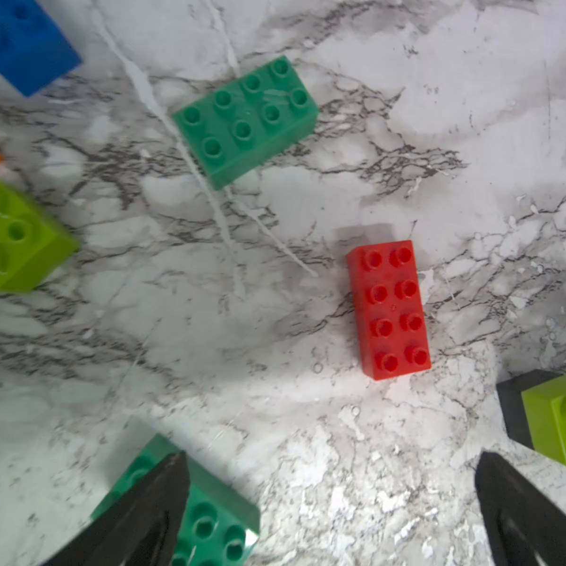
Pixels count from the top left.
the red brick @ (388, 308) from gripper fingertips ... 7.9 centimeters
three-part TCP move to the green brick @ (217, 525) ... left 4.6 centimeters, down 5.4 centimeters, forward 1.4 centimeters
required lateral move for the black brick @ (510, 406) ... right
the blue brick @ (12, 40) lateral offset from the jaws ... left 13.1 centimeters
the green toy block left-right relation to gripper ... right
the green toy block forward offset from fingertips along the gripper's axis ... 4.8 centimeters
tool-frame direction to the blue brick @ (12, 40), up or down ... up
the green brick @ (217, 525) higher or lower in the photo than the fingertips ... lower
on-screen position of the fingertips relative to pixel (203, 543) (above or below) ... above
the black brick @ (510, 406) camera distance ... 17.9 centimeters
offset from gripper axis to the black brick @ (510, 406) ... right 10.3 centimeters, down 4.8 centimeters
